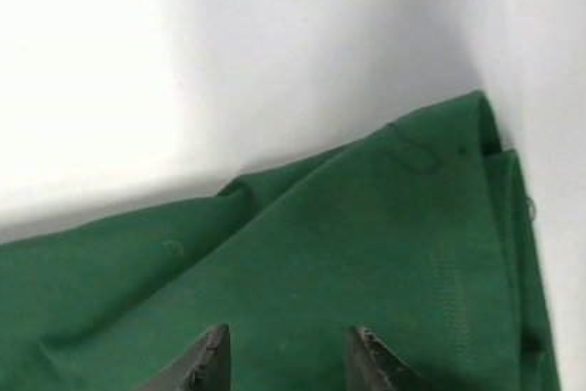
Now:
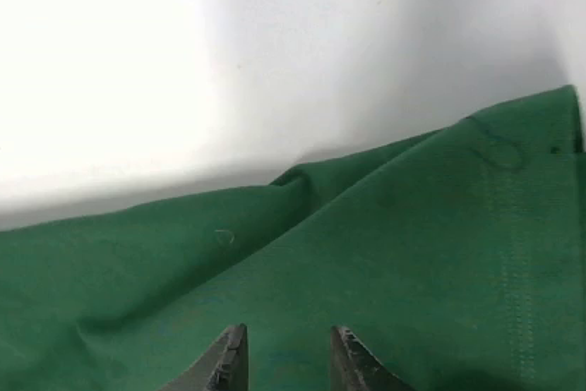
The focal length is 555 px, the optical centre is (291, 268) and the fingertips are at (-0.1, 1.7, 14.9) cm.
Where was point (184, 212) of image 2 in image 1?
[135, 226]
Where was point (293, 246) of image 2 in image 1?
[235, 253]
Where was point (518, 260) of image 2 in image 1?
[446, 257]
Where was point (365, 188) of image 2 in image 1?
[297, 195]
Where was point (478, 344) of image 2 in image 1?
[419, 339]
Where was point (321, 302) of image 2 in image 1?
[268, 307]
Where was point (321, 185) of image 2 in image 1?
[260, 194]
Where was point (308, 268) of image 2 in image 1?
[252, 275]
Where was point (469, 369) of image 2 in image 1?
[416, 363]
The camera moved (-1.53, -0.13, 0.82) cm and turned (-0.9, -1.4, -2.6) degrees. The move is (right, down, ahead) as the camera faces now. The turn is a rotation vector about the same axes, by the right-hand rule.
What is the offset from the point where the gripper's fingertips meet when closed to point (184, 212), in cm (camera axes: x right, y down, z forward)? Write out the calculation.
In image 1: (135, 226)
Lens distortion: small
Without the rotation = (135, 226) rotated by (0.9, 1.4, 2.6) degrees = (152, 211)
Disparity in x = 152 − 184 = -32 px
Pixels from centre = 152 − 291 = -139 px
Depth = (focal length × move right − pixels from centre × move ahead) / disparity = (555 × (-1.53) − (-139) × 0.82) / (-32) = (-849.15 − (-113.98)) / (-32) = -735.17 / (-32) = 23.0 cm
Right of the camera = (x − centre x) × depth / focal length = (184 − 291) × 23.0 / 555 = -4.4 cm
Down from the camera = (y − centre y) × depth / focal length = (212 − 268) × 23.0 / 555 = -2.3 cm
Offset = (right, down, depth) − fingertips = (-4.4, -2.3, 23.0) − (-0.1, 1.7, 14.9) = (-4.3, -4.0, 8.1) cm
Would the fingertips close on that exact spot? no
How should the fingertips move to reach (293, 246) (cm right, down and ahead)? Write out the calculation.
In image 1: (235, 253)
Lens distortion: small
Without the rotation = (235, 253) rotated by (0.9, 1.4, 2.6) degrees = (250, 242)
Disparity in x = 250 − 293 = -43 px
Pixels from centre = 250 − 291 = -41 px
Depth = (focal length × move right − pixels from centre × move ahead) / disparity = (555 × (-1.53) − (-41) × 0.82) / (-43) = (-849.15 − (-33.62)) / (-43) = -815.53 / (-43) = 19.0 cm
Right of the camera = (x − centre x) × depth / focal length = (293 − 291) × 19.0 / 555 = 0.1 cm
Down from the camera = (y − centre y) × depth / focal length = (246 − 268) × 19.0 / 555 = -0.8 cm
Offset = (right, down, depth) − fingertips = (0.1, -0.8, 19.0) − (-0.1, 1.7, 14.9) = (0.2, -2.5, 4.1) cm
Would the fingertips close on that exact spot? no
